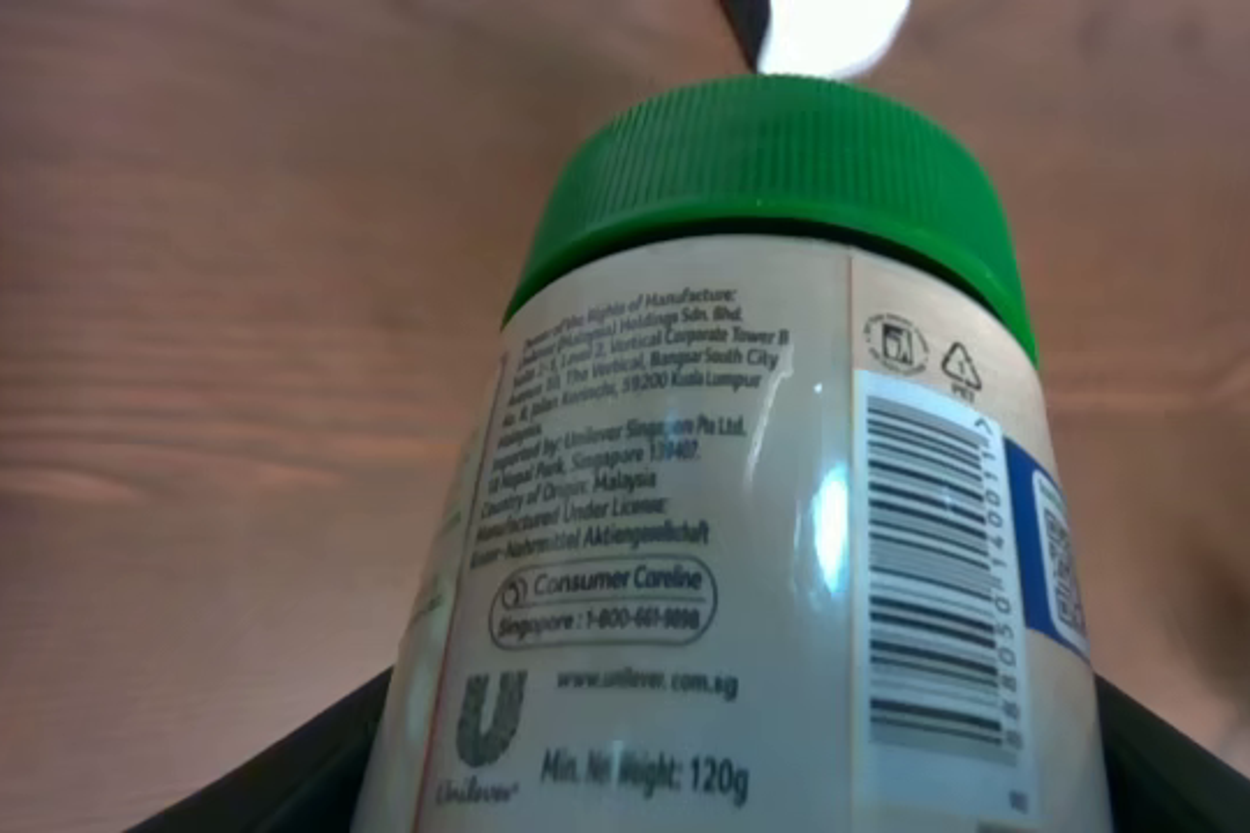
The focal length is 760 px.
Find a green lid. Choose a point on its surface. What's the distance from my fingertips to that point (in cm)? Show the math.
Where the fingertips would meet: at (718, 683), depth ≈ 9.5 cm
Green lid: at (758, 149), depth ≈ 7.7 cm
Ahead = object depth - fingertip depth = 7.7 - 9.5 = -1.8 cm
Right of the fingertips ≈ 0.4 cm
Down from the fingertips ≈ -6.1 cm
Total distance = √(ahead² + right² + down²) = √((-1.8)² + 0.4² + (-6.1)²) = 6.4 cm
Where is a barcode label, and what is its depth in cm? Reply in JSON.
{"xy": [943, 662], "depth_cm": 6.0}
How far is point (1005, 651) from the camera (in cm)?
6.3
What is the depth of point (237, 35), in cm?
33.7
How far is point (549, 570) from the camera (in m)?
0.063
